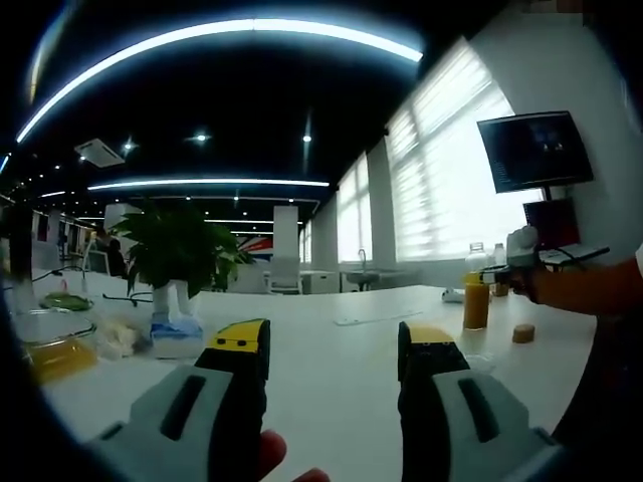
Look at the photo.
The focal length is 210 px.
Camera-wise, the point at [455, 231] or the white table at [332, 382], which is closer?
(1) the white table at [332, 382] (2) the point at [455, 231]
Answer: 1
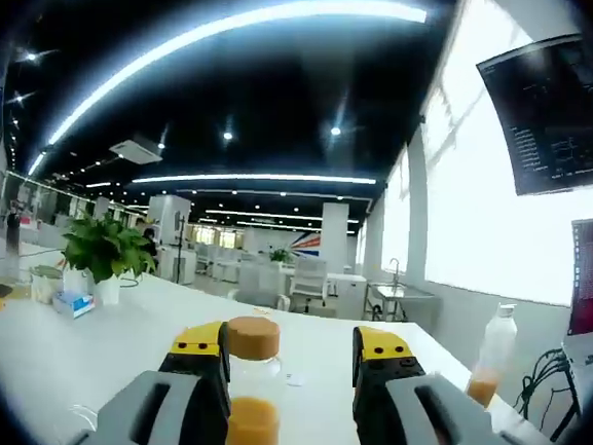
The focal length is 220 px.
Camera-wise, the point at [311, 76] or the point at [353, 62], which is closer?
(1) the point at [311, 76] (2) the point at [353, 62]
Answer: 2
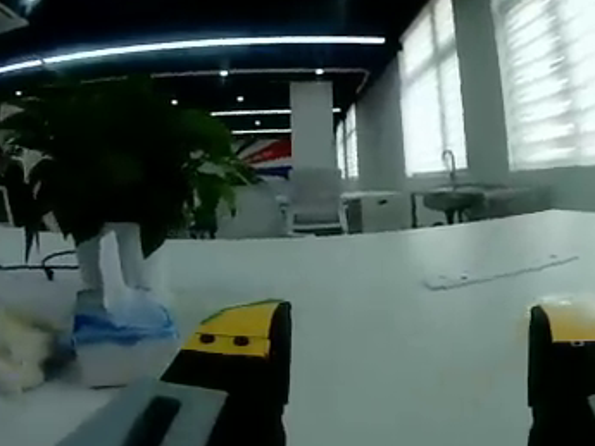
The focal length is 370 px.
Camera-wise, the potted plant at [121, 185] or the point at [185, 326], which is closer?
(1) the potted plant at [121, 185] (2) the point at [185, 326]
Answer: 1
